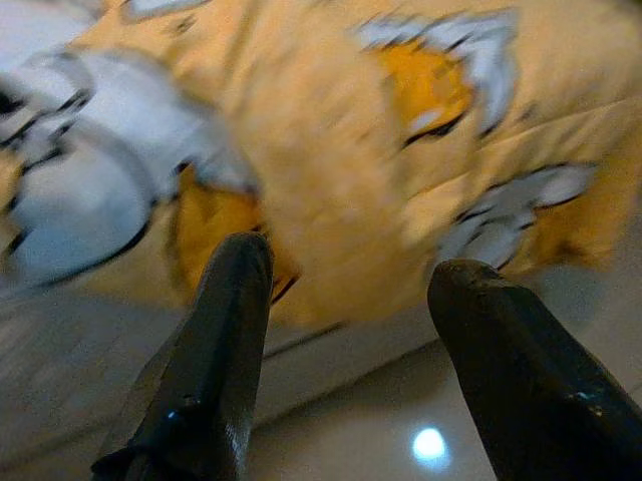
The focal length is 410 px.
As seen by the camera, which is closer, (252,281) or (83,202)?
(252,281)

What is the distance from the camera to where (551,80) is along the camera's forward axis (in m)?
0.461

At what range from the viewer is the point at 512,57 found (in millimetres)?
449

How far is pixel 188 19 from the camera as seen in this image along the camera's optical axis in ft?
1.262

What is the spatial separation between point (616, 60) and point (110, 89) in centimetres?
57.1

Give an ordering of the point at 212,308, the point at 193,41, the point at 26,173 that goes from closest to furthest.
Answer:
the point at 212,308, the point at 26,173, the point at 193,41

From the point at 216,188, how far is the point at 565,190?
0.463 m

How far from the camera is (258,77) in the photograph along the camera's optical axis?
1.083ft

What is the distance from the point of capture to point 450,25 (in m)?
0.459

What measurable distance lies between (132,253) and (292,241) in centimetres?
13.2

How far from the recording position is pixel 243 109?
32.9 cm

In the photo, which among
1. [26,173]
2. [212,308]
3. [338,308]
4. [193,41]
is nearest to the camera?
[212,308]

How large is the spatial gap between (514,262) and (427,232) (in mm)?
287

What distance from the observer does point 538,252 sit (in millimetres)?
595

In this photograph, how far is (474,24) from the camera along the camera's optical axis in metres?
0.465

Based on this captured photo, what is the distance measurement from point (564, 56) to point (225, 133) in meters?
0.409

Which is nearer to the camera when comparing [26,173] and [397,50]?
[26,173]

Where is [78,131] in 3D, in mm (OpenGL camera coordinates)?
(-180, 81, -304)

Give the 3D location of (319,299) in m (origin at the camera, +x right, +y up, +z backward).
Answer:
(0.000, -0.060, -0.414)

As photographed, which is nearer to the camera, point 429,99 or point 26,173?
point 26,173

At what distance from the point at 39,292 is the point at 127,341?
103 millimetres

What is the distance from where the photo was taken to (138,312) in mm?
387

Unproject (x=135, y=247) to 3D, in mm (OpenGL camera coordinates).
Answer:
(-147, -6, -328)
